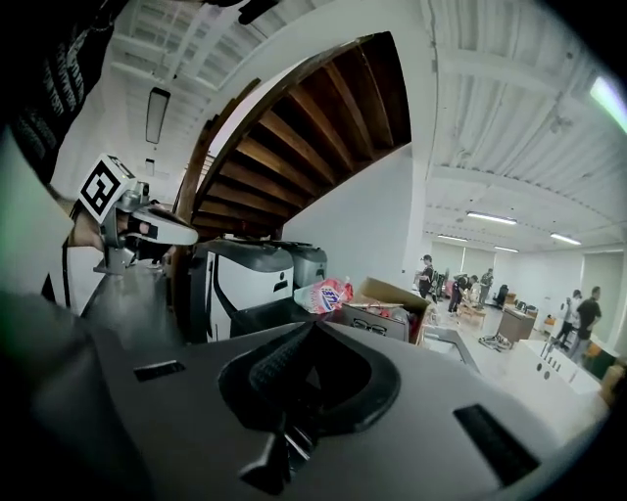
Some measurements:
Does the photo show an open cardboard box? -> yep
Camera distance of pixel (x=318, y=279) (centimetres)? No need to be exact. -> 157 cm
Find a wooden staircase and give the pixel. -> (x=294, y=137)
